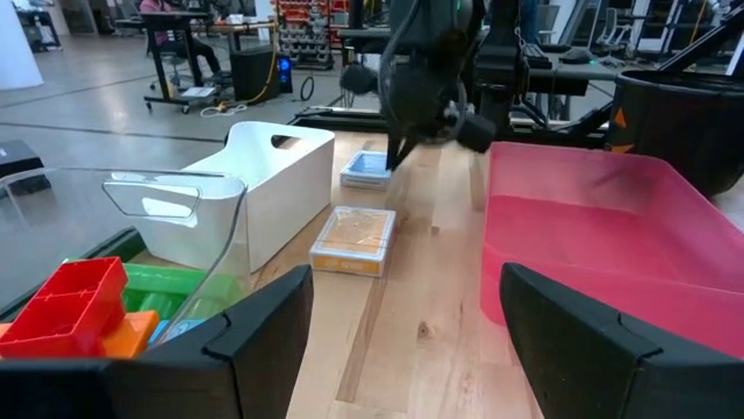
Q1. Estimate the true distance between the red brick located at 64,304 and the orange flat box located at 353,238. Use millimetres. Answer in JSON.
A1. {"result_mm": 215}

